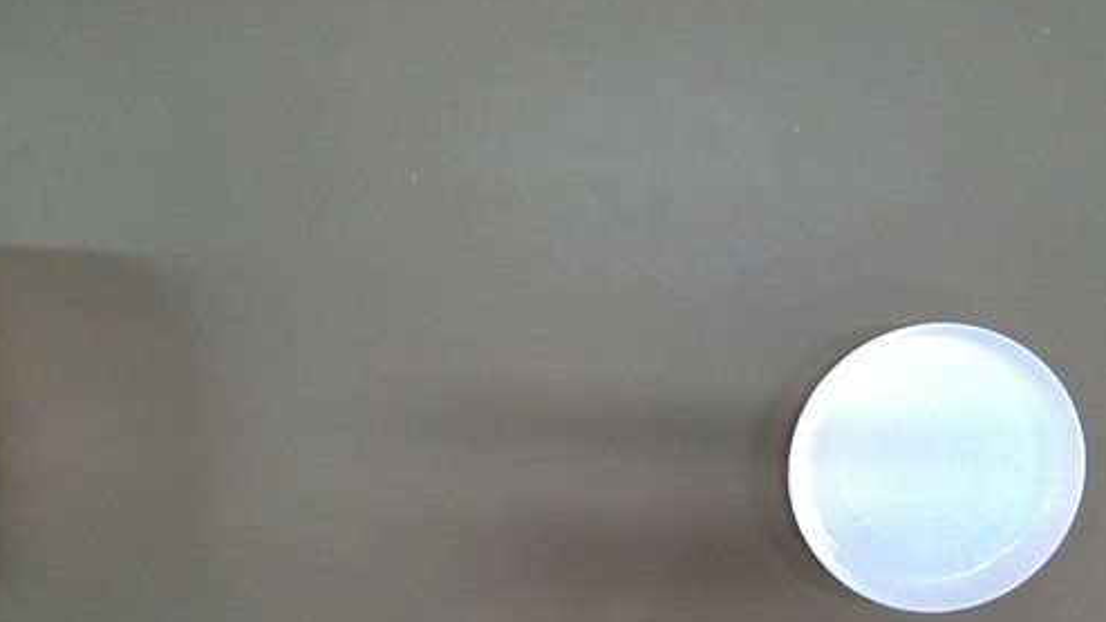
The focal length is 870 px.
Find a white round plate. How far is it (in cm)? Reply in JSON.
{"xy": [936, 448], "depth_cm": 55.1}
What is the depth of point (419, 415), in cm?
56.0
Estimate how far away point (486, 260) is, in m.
0.546
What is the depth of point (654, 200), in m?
0.539
